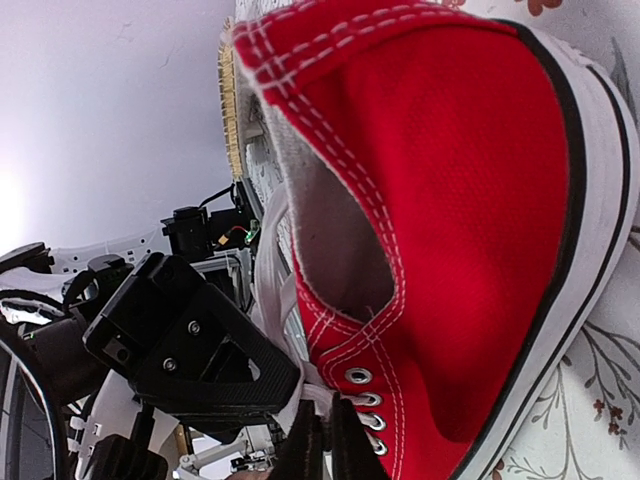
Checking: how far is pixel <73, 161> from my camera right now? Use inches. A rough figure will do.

23 inches

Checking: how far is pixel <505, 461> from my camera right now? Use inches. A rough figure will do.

4 inches

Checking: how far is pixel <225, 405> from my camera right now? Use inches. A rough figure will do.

4 inches

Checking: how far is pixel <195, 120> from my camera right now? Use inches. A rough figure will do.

25 inches

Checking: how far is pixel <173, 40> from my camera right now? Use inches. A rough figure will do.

21 inches

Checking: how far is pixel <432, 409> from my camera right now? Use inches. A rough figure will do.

4 inches

